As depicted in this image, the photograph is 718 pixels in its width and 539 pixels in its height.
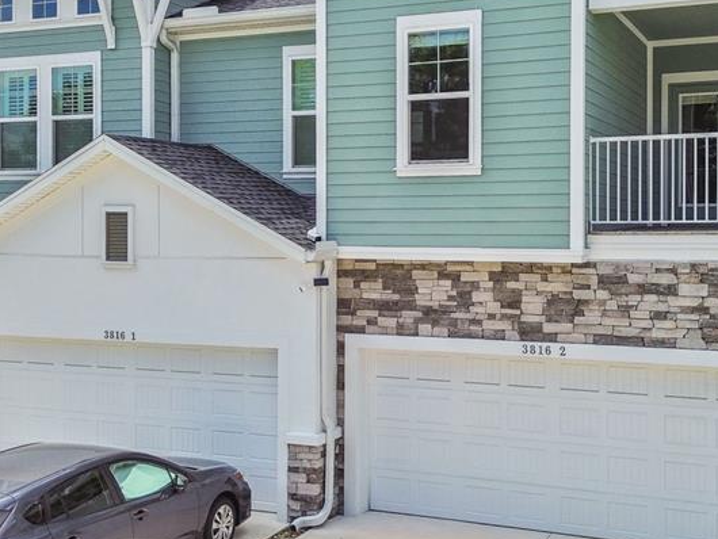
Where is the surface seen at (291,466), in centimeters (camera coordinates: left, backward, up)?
(78, -1112, -233)

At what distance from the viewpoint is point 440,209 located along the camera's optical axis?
10657 millimetres

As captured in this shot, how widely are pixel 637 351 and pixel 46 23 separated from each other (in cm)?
966

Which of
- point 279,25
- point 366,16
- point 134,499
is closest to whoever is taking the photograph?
point 134,499

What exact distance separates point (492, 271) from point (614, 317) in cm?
146

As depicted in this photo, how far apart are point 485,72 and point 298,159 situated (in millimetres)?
3602

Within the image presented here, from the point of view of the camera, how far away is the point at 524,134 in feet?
33.4

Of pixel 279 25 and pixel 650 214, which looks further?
pixel 279 25

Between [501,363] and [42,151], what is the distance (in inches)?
297

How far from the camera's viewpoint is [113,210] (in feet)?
39.2

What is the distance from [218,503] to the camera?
33.7ft

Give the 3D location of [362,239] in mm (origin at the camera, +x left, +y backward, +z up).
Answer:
(-49, -11138, 359)

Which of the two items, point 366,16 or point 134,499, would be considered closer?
point 134,499

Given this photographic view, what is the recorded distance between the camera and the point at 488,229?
1041cm

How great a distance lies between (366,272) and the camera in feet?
37.1

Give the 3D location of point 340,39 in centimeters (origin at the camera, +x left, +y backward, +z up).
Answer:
(20, -1115, 270)

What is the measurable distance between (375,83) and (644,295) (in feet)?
12.8

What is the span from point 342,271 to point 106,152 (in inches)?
128

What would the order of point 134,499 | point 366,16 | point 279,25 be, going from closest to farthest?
point 134,499, point 366,16, point 279,25

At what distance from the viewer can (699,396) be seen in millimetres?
9844

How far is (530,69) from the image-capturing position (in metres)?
10.2

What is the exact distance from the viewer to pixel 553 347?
406 inches
